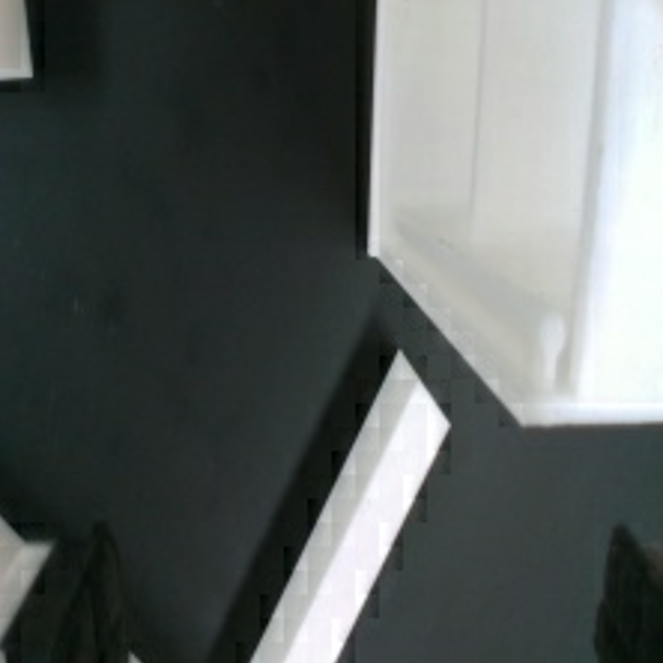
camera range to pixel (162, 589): 23.5 centimetres
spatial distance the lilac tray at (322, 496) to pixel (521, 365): no lilac tray in this image
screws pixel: screws not visible
